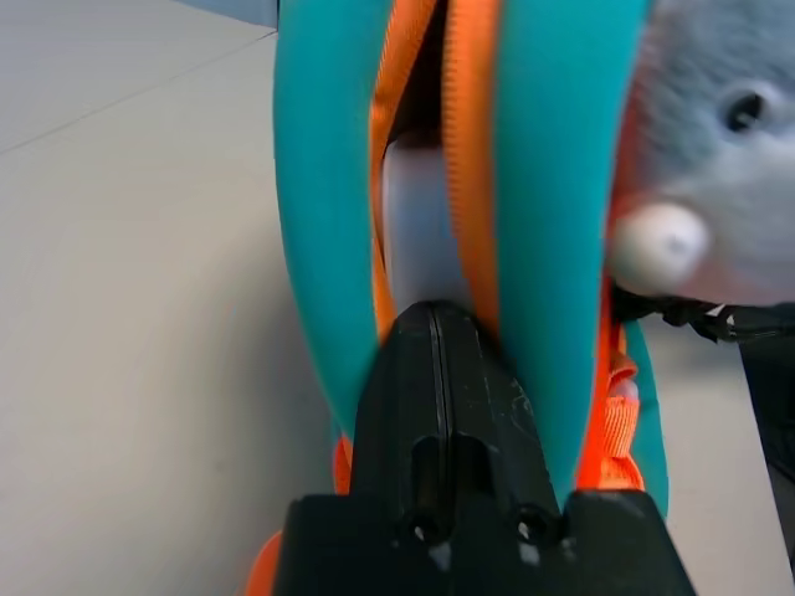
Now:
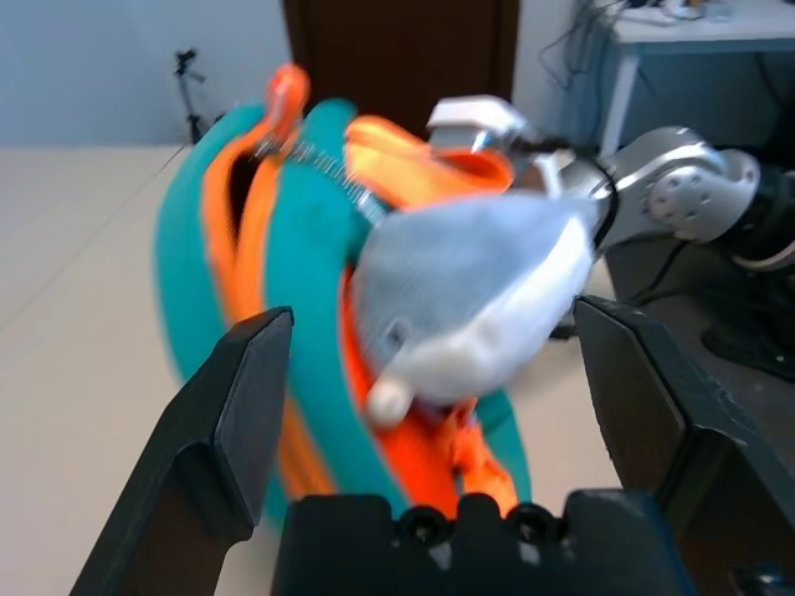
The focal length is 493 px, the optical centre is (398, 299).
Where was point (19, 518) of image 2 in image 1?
out of view
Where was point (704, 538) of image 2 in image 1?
on the gripper
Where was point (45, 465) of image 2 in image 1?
[31, 298]
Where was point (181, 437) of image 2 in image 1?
on the gripper
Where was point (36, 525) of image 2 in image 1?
[0, 363]
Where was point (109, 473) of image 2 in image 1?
[105, 332]
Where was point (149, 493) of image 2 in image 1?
on the gripper
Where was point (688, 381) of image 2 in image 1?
on the gripper
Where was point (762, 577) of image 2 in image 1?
on the gripper
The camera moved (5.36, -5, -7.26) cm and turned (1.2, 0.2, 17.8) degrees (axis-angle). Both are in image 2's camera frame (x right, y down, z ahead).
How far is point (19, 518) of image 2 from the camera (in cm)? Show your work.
Match in image 1: out of view, so can't triangulate
Depth by eye ≈ 32.3 cm
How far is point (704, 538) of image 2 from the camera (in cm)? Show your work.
Match in image 1: it moves with the camera, so can't triangulate
Depth by eye ≈ 7.4 cm
